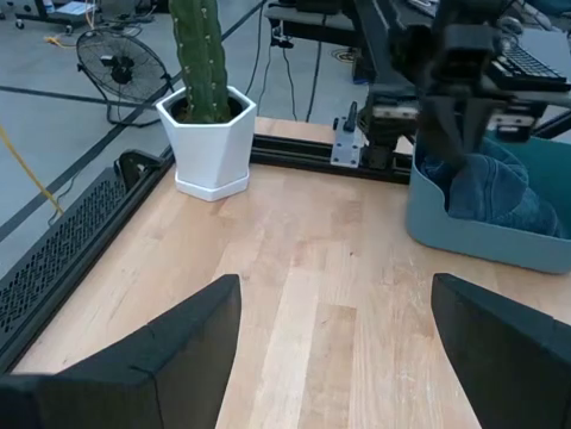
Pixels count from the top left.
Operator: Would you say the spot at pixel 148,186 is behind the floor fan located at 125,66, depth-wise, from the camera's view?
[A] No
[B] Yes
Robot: A
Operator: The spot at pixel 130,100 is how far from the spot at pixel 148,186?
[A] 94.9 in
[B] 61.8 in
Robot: A
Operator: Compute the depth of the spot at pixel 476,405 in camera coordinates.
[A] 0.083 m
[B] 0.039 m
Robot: A
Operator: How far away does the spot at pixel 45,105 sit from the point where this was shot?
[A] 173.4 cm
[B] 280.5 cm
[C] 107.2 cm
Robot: B
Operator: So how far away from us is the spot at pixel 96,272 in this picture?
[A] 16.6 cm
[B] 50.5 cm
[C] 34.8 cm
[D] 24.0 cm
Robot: B
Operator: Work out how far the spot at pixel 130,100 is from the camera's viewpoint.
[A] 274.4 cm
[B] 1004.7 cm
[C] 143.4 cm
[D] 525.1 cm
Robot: A
